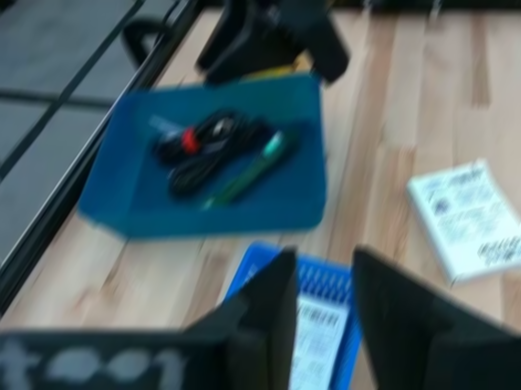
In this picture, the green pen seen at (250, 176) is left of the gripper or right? left
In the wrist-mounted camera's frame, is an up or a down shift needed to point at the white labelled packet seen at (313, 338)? down
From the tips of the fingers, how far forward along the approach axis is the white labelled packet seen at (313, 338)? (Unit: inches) 5.4
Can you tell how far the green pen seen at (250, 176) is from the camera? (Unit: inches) 16.8
